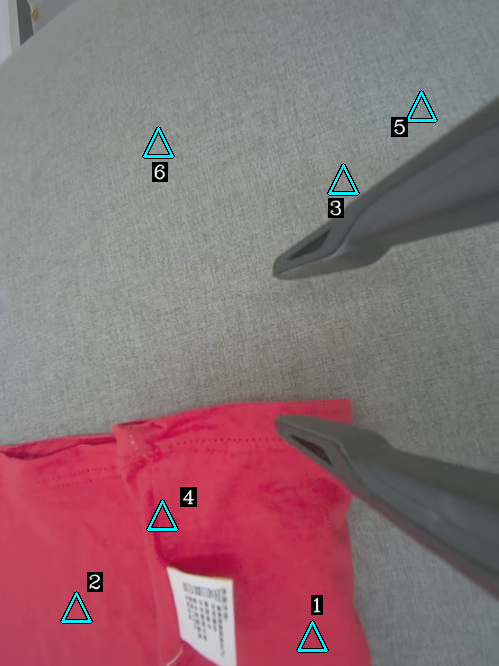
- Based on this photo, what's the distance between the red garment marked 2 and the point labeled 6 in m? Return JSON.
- {"answer_m": 0.22}
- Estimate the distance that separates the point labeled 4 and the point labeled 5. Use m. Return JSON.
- {"answer_m": 0.19}
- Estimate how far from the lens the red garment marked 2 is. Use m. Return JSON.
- {"answer_m": 0.16}
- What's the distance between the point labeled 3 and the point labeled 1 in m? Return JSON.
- {"answer_m": 0.18}
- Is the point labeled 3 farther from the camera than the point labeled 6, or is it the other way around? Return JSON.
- {"answer": "point labeled 6"}
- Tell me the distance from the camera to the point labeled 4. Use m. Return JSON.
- {"answer_m": 0.14}
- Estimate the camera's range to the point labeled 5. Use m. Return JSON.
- {"answer_m": 0.13}
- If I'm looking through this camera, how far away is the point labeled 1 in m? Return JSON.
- {"answer_m": 0.12}
